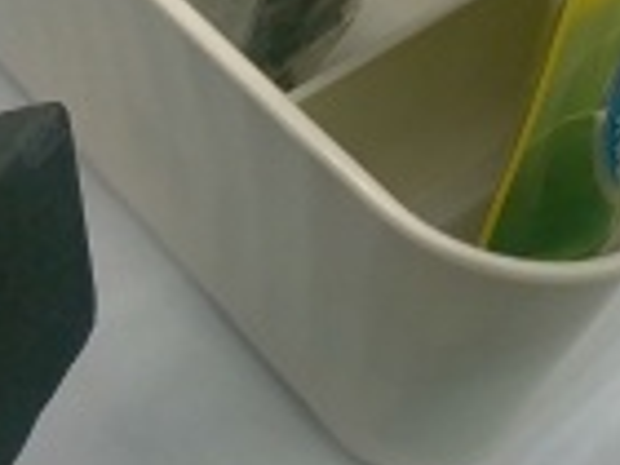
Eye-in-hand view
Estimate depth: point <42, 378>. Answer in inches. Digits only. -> 3.6
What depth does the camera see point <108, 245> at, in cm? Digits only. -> 21.6
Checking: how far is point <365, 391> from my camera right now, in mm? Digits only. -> 153
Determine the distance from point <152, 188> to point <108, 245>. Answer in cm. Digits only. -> 3.5
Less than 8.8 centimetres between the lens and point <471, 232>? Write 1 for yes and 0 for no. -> 0
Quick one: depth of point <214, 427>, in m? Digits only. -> 0.191
